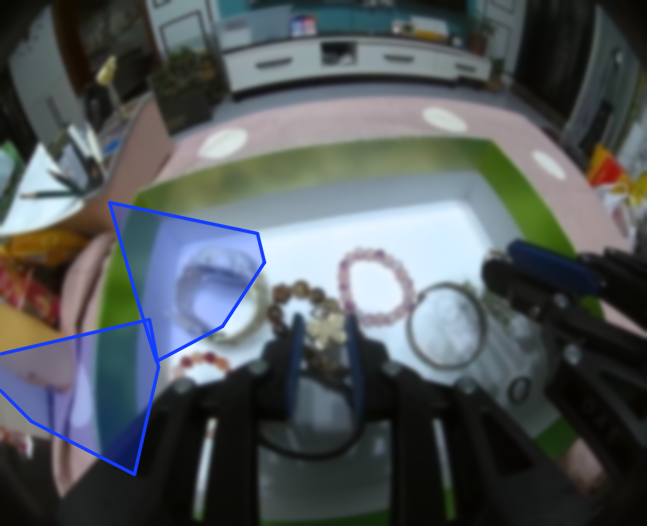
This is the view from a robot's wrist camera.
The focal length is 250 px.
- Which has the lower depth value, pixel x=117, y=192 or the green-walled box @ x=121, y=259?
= green-walled box @ x=121, y=259
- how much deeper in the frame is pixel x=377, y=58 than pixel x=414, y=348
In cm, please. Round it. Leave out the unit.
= 111
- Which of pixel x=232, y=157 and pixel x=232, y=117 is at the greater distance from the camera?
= pixel x=232, y=117
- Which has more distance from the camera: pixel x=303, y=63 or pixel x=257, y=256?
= pixel x=303, y=63
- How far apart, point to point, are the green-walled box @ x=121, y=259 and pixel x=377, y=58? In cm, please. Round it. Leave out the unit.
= 182
